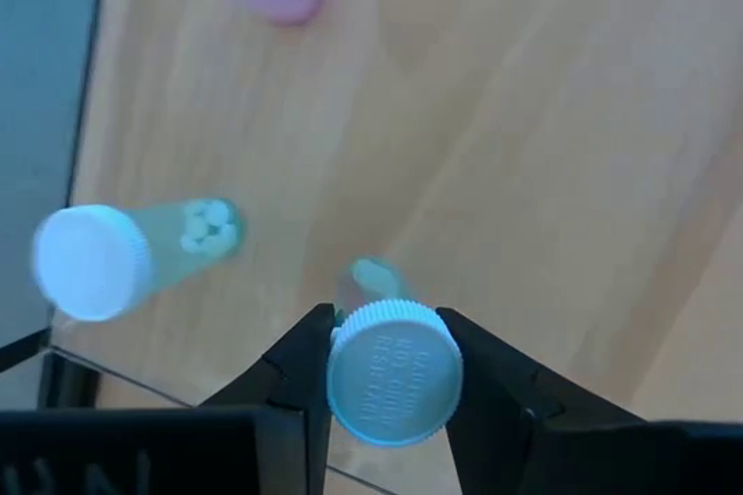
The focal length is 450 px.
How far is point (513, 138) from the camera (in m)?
0.131
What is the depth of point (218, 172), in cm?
15.2
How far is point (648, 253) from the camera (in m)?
0.131
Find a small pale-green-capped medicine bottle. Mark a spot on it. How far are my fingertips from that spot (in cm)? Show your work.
Where the fingertips would meet: pixel (392, 329), depth ≈ 11.0 cm
Small pale-green-capped medicine bottle: pixel (394, 374), depth ≈ 8.2 cm
Ahead = object depth − fingertip depth = 8.2 − 11.0 = -2.8 cm
Right of the fingertips ≈ -0.2 cm
Down from the fingertips ≈ 0.4 cm
Straight-line distance = √(ahead² + right² + down²) = √((-2.8)² + (-0.2)² + 0.4²) = 2.8 cm
